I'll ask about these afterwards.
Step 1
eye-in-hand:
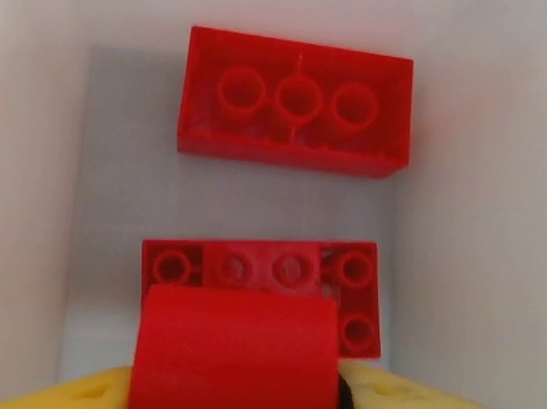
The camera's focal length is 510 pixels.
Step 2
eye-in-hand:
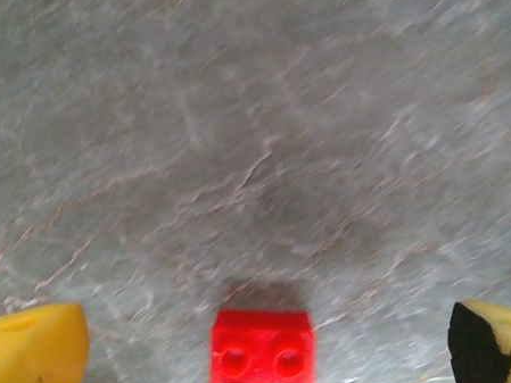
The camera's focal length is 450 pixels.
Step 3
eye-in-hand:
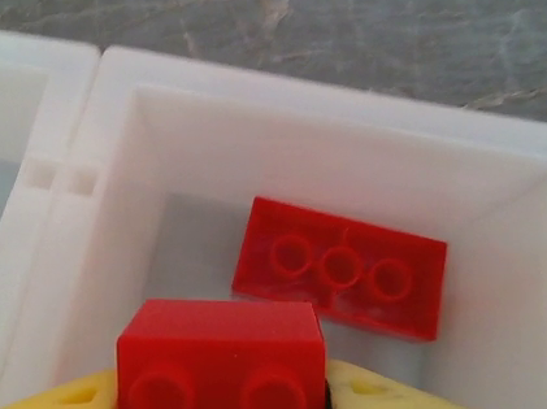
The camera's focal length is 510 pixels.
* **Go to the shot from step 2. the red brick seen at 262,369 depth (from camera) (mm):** 133
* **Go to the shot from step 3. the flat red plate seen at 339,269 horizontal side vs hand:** right
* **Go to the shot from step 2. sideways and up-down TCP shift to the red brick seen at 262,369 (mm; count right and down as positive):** (0, 43)
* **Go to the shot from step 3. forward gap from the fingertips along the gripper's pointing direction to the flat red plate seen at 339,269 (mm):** 67
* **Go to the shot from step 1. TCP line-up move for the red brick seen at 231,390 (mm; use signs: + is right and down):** (0, -15)
